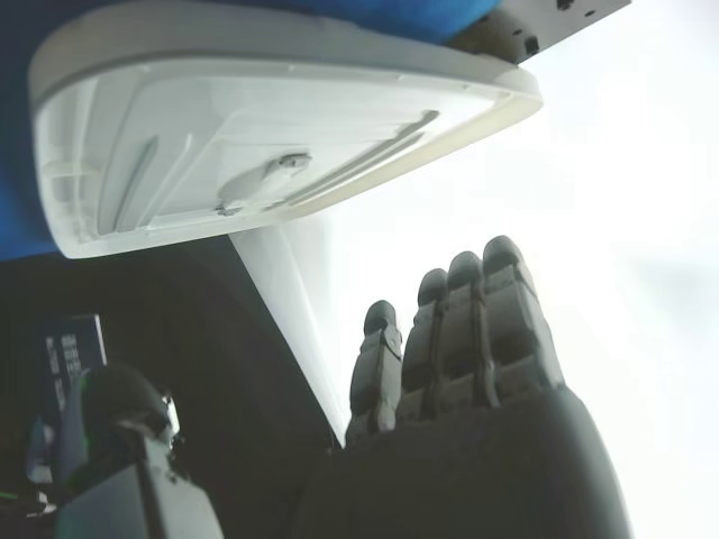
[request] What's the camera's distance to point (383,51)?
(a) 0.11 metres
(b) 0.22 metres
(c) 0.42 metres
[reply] (a)
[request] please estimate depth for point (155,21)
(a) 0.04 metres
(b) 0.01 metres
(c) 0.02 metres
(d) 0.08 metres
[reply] (d)
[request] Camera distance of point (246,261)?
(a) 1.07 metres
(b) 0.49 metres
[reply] (b)
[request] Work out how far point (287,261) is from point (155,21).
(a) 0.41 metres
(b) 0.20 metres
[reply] (a)
